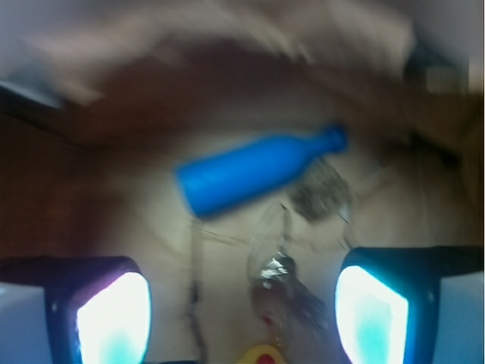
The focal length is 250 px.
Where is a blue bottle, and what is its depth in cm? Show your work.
Pixel: (217, 182)
Edges: (255, 142), (274, 188)
Span in the image = sqrt((274 - 255)^2 + (188 - 142)^2) = 50 px
Real span: about 3.0 cm
Distance = focal length * real span / span in the image = 250 * 3.0 / 50 = 15.0 cm
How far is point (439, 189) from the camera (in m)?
0.152
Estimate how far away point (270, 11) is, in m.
0.094
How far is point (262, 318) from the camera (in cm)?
15.4
